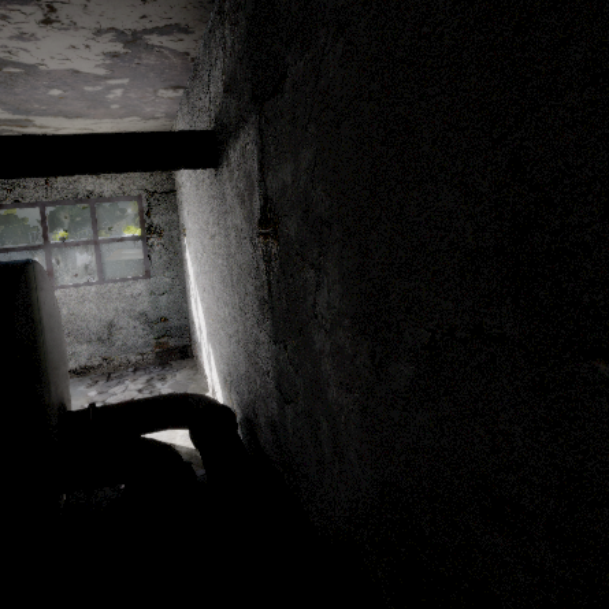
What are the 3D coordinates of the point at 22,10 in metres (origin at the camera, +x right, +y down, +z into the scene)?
(-3.55, -3.70, 4.84)

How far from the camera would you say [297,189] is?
3.56 meters

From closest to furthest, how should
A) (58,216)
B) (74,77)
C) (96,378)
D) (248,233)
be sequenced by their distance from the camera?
(248,233), (74,77), (96,378), (58,216)

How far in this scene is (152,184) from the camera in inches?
486

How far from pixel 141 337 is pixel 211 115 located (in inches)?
329

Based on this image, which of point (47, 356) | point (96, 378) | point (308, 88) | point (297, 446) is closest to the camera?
point (308, 88)

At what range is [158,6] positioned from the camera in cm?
517

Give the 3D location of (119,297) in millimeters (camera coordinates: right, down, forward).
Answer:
(-5442, -210, 12515)

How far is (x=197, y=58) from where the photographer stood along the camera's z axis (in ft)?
22.4

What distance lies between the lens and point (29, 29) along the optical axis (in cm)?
533

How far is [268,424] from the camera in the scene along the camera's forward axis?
560 centimetres

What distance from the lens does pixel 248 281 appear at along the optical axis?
5594mm

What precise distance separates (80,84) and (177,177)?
4.34 metres

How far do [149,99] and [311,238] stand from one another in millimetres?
7637

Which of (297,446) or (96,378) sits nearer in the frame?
(297,446)

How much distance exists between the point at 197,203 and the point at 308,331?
5.96 meters

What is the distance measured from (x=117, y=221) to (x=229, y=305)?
4196cm

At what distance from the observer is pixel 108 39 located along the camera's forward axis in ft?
19.4

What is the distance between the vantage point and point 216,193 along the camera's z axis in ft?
22.2

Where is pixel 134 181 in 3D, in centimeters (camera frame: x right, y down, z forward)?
(-498, -361, 1214)

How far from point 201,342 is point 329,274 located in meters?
8.35

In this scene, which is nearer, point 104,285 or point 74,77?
point 74,77

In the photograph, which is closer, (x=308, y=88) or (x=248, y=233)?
(x=308, y=88)
